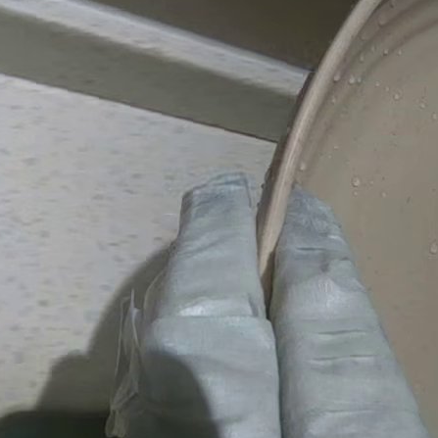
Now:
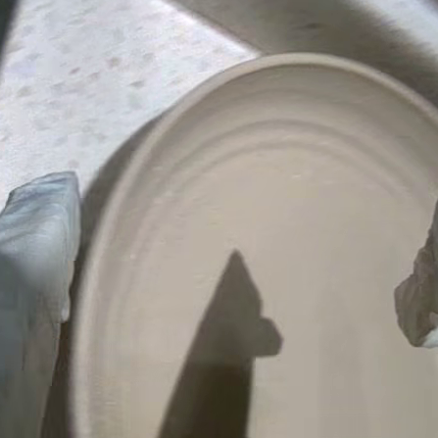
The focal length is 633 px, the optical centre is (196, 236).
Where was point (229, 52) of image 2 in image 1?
out of view
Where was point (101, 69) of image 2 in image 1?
out of view
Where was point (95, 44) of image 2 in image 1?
out of view
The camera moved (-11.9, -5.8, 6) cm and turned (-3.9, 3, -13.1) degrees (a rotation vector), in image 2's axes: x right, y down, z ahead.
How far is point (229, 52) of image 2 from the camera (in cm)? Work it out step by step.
In image 1: out of view, so can't triangulate
Depth ≈ 21.7 cm
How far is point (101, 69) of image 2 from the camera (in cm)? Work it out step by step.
In image 1: out of view, so can't triangulate
Depth ≈ 18.5 cm
